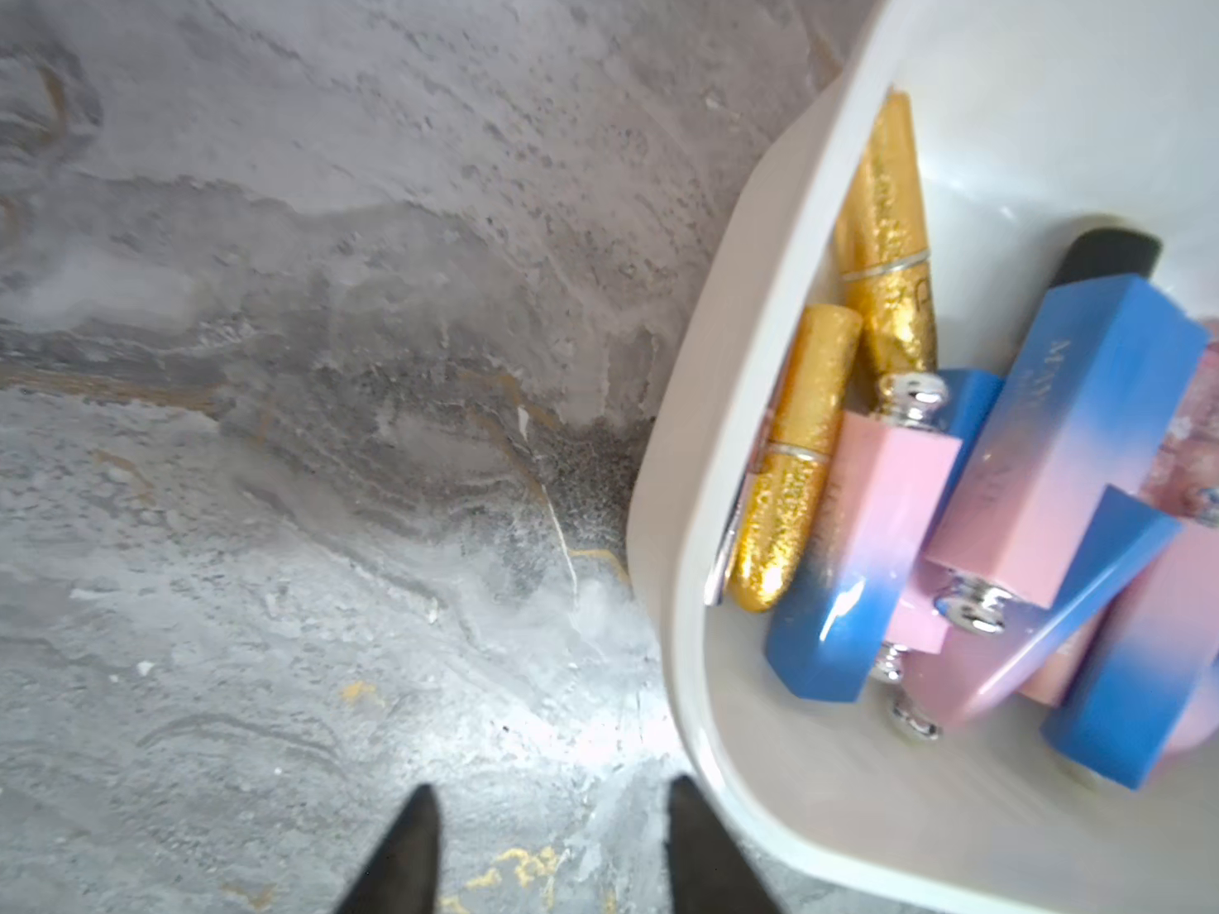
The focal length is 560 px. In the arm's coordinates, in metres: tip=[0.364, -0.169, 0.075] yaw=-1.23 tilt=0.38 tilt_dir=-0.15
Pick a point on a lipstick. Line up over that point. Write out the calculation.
Lipstick: pixel (786, 487)
Where the gripper would land: (515, 650)
Offset right in the picture ~ 0.070 m
Offset up in the picture ~ 0.043 m
Picture right, in the arm's axes = (cos(yaw), sin(yaw)) = (cos(-1.23), sin(-1.23)) = (0.334, -0.942)
Picture up, in the arm's axes = (-sin(yaw), cos(yaw)) = (0.942, 0.334)
Move = offset right * picture right + offset up * picture up = 0.070 * (0.334, -0.942) + 0.043 * (0.942, 0.334) = (0.064, -0.052) m
Target = tip + move = (0.364, -0.169) + (0.064, -0.052) = (0.428, -0.221) m
Distance to move = sqrt(0.064**2 + (-0.052)**2) = 0.082 m
Already lined up (within 0.02 m)? 0.082 >= 0.02, so no
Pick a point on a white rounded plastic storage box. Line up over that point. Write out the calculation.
White rounded plastic storage box: pixel (1160, 105)
Where the gripper would land: (515, 650)
Offset right in the picture ~ 0.145 m
Offset up in the picture ~ 0.126 m
Picture right, in the arm's axes = (cos(yaw), sin(yaw)) = (cos(-1.23), sin(-1.23)) = (0.334, -0.942)
Picture up, in the arm's axes = (-sin(yaw), cos(yaw)) = (0.942, 0.334)
Move = offset right * picture right + offset up * picture up = 0.145 * (0.334, -0.942) + 0.126 * (0.942, 0.334) = (0.167, -0.095) m
Target = tip + move = (0.364, -0.169) + (0.167, -0.095) = (0.531, -0.264) m
Distance to move = sqrt(0.167**2 + (-0.095)**2) = 0.192 m
Already lined up (within 0.02 m)? 0.192 >= 0.02, so no
